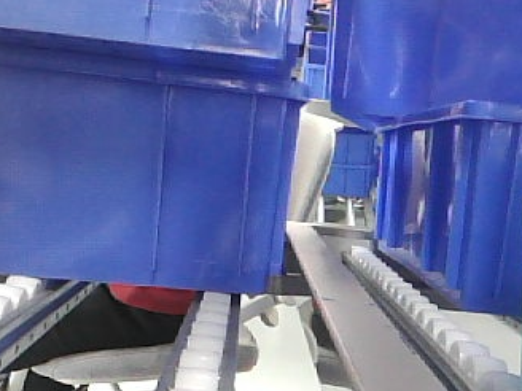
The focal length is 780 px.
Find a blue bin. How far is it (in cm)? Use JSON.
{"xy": [2, 158], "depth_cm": 58.2}
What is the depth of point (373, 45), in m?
0.929
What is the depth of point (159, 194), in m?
0.601
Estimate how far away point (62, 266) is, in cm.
60.6
